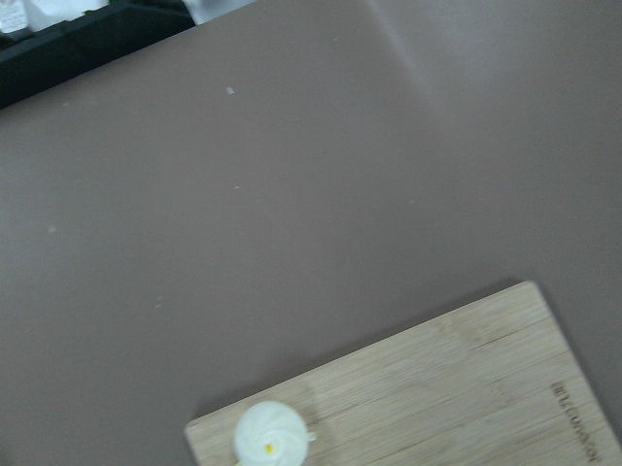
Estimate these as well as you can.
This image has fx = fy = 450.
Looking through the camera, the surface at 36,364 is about 0.415 metres away.
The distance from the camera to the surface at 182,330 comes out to 0.412 metres.
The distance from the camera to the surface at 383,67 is 0.431 metres.
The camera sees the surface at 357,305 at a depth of 0.407 metres.
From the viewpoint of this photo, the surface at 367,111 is 0.427 metres away.
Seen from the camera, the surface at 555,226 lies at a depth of 0.406 metres.
